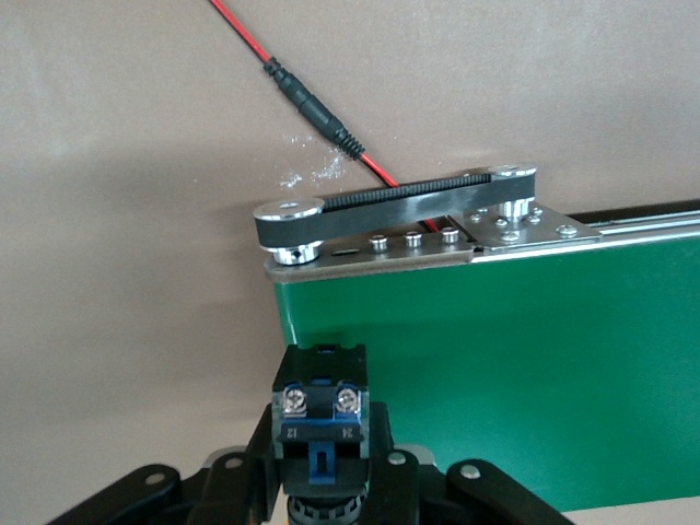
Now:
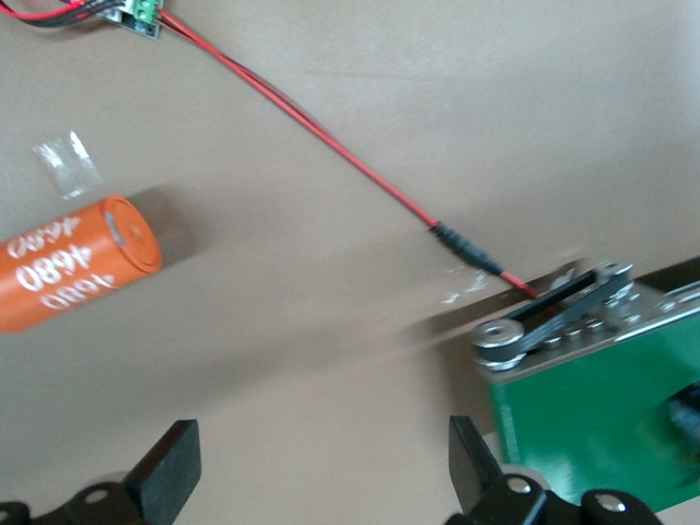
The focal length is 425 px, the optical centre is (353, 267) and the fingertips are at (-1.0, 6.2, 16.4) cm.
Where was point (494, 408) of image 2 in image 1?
[283, 324]
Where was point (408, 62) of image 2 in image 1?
out of view
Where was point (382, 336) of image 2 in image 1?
[188, 213]
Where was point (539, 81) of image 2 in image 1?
out of view
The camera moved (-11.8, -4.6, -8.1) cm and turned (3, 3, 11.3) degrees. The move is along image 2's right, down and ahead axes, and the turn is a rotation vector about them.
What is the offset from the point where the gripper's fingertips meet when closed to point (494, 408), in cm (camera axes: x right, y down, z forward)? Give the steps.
In image 1: (283, 324)
Lens distortion: small
With the camera's turn undone = (283, 324) rotated by (-3, -3, -11.3) degrees = (274, 362)
Parallax in x = 274 − 494 = -220 px
Pixels from centre = 274 − 353 = -79 px
Depth = (focal length × move right − pixels from centre × move ahead) / parallax = (425 × (-11.8) − (-79) × (-8.1)) / (-220) = (-5015 − 639.9) / (-220) = -5654.9 / (-220) = 25.7 cm
Right of the camera = (x − centre x) × depth / focal length = (494 − 353) × 25.7 / 425 = 8.5 cm
Down from the camera = (y − centre y) × depth / focal length = (408 − 267) × 25.7 / 425 = 8.5 cm
Offset = (right, down, depth) − fingertips = (8.5, 8.5, 25.7) − (-1.0, 6.2, 16.4) = (9.5, 2.3, 9.3) cm
Would closing now pinch that exact spot? no
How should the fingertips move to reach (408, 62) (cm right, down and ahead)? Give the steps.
In image 1: out of view, so can't triangulate
Estimated depth ≈ 24.7 cm
Right of the camera = (x − centre x) × depth / focal length = (408 − 353) × 24.7 / 425 = 3.2 cm
Down from the camera = (y − centre y) × depth / focal length = (62 − 267) × 24.7 / 425 = -11.9 cm
Offset = (right, down, depth) − fingertips = (3.2, -11.9, 24.7) − (-1.0, 6.2, 16.4) = (4.2, -18.1, 8.3) cm
Would closing now pinch that exact spot? no
